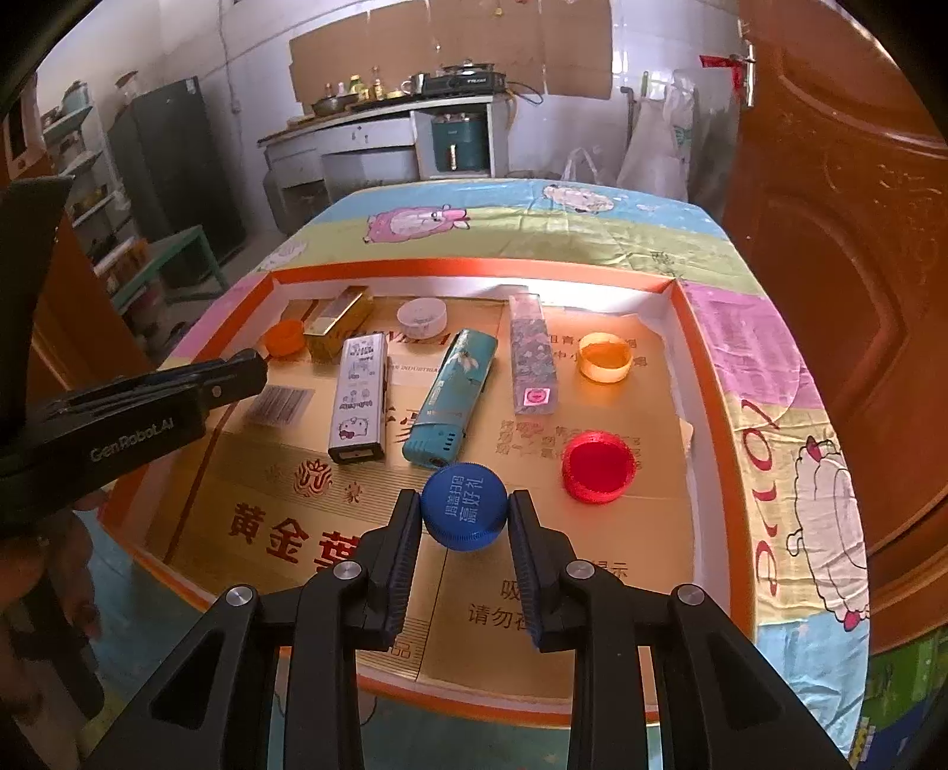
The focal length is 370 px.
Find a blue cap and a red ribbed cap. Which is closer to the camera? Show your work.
Blue cap: pixel (466, 505), depth ≈ 11.6 cm
Red ribbed cap: pixel (598, 464), depth ≈ 14.3 cm
Depths: 11.6 < 14.3
Closer: blue cap
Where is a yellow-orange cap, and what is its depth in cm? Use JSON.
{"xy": [604, 356], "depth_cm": 18.6}
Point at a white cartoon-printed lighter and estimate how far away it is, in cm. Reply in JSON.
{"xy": [359, 397], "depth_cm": 17.1}
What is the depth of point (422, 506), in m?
0.118
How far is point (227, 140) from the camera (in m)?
1.634
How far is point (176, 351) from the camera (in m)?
0.255
